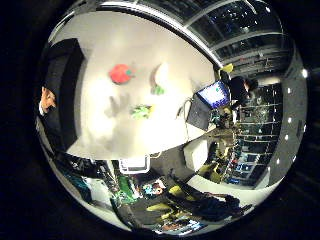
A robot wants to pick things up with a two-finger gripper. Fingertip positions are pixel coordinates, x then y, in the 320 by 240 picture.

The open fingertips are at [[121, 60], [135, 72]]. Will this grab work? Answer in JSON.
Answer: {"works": false, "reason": "slips"}

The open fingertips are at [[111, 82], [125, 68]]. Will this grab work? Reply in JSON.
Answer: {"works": false, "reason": "finger_hits_object"}

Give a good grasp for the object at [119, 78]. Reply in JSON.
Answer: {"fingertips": [[112, 68], [125, 81]]}

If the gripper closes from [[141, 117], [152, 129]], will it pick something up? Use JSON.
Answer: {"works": false, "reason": "finger_hits_object"}

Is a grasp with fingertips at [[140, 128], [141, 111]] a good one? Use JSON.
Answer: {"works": false, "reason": "finger_hits_object"}

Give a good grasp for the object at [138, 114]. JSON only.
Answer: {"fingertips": [[140, 104], [147, 120]]}

